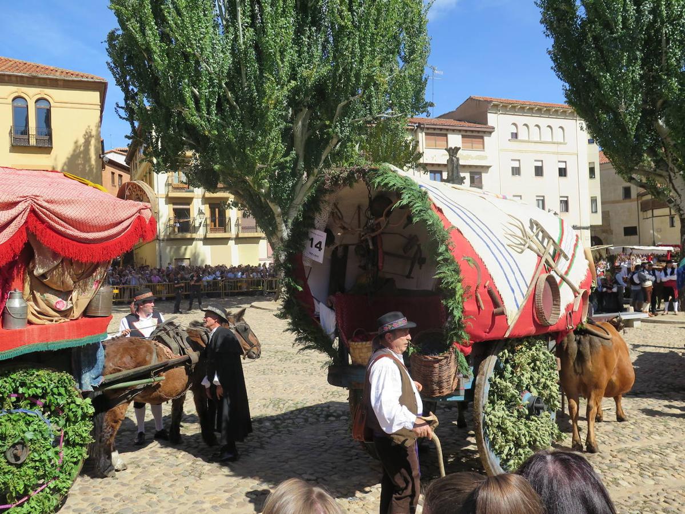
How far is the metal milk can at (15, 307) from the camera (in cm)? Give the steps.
Opposite edges: (16, 289), (14, 329)
Actual size: about 33.5 cm
Size in the image = sqrt((16 - 14)^2 + (329 - 289)^2) = 40 px
Focal length: about 580 px
Distance = focal length * actual size / size in the image = 580 * 33.5 / 40 = 485.8 cm
